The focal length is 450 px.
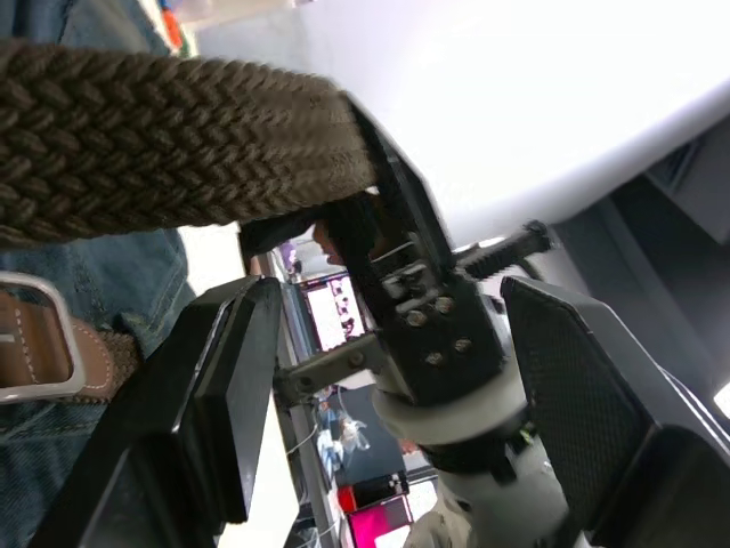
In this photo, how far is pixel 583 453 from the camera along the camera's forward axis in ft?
0.22

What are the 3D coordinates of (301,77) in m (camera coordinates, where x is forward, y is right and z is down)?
(0.085, -0.011, -0.037)

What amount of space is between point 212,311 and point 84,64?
0.126 ft

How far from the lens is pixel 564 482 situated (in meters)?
0.07

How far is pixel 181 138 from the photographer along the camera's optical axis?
6.7 cm

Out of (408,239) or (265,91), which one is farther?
(408,239)

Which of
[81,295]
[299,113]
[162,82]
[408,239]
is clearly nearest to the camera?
[162,82]

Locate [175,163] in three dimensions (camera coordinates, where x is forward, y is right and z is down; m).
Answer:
(0.068, -0.028, -0.016)

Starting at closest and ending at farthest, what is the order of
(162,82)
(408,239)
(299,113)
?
(162,82) < (299,113) < (408,239)

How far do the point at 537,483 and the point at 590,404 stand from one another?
107mm

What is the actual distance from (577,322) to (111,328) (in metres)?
0.21

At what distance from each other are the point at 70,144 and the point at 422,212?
0.09 meters

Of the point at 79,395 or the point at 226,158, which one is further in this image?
the point at 79,395

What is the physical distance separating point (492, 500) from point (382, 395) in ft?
0.17

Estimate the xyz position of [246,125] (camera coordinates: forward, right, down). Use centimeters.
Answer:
(7.3, -1.9, -2.4)

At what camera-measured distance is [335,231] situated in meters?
0.14

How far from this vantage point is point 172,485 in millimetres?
57

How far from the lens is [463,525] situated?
17.1 cm

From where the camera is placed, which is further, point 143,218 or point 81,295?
point 81,295

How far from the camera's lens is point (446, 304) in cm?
13.4

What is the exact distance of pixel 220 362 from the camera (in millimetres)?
63

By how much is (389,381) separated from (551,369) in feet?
0.26

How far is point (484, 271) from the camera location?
148mm
